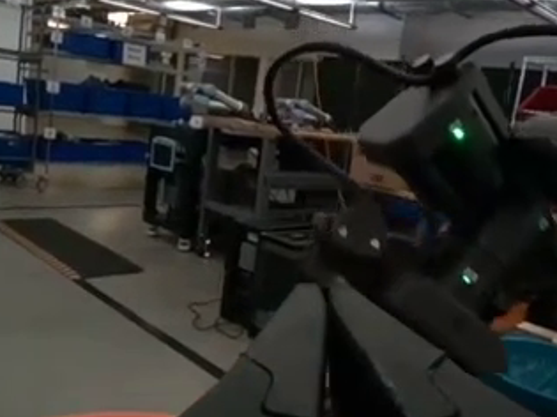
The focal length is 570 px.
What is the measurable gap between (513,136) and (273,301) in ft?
8.916

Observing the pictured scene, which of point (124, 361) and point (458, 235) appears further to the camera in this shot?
point (124, 361)

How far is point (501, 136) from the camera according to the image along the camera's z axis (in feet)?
1.113

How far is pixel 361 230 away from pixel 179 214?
176.36 inches

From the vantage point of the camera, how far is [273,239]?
2.981 m

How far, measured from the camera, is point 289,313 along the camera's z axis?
0.090 meters

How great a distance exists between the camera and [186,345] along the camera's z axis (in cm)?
288.8

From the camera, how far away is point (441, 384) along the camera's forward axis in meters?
0.067

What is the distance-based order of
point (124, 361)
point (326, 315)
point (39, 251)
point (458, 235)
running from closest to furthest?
point (326, 315) < point (458, 235) < point (124, 361) < point (39, 251)

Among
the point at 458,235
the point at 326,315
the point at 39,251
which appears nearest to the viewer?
the point at 326,315

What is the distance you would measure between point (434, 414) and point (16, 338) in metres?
3.014

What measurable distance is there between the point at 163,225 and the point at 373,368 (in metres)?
4.980

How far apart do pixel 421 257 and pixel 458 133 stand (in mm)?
74

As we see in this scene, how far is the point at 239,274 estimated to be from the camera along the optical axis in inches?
128.71

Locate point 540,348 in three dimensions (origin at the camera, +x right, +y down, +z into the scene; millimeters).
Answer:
(298, 161, 645)

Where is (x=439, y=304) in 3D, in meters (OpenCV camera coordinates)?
(0.071, 0.042, 0.250)

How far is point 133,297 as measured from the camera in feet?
11.329

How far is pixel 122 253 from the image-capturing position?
14.271ft

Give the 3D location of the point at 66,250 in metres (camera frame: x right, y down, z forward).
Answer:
(-1.587, 0.312, 4.286)

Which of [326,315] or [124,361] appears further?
[124,361]

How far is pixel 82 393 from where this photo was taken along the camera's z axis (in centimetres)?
232.5

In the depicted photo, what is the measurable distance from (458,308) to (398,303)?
28 millimetres

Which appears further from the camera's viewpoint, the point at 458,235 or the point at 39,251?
the point at 39,251
